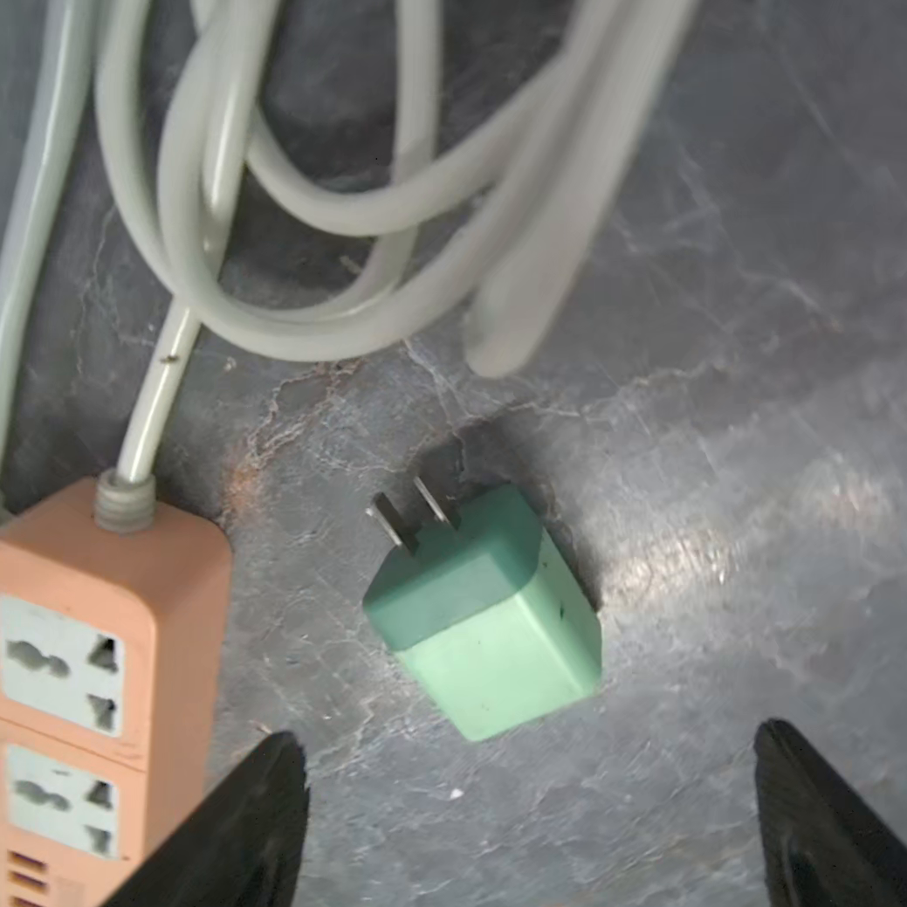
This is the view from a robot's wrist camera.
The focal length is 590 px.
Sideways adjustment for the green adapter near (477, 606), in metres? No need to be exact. 0.01 metres left to line up with the green adapter near (477, 606).
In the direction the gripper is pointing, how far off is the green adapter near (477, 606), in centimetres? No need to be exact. About 4 centimetres along the axis.
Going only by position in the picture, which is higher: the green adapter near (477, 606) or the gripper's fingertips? The green adapter near (477, 606) is higher in the picture.
